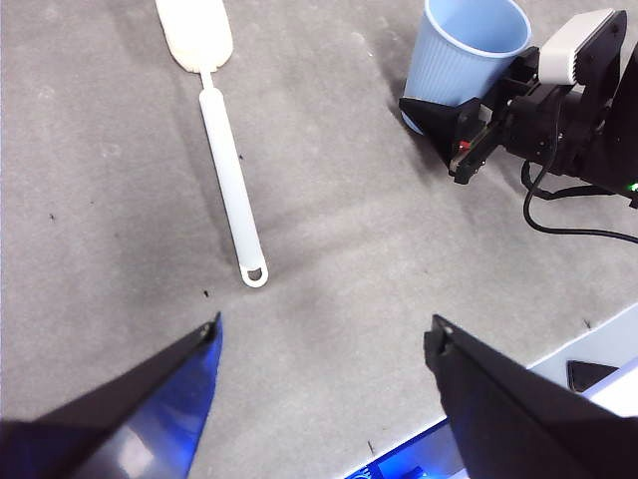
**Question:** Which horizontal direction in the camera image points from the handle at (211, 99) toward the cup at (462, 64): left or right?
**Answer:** right

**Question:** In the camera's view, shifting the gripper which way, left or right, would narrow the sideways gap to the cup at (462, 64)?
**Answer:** right

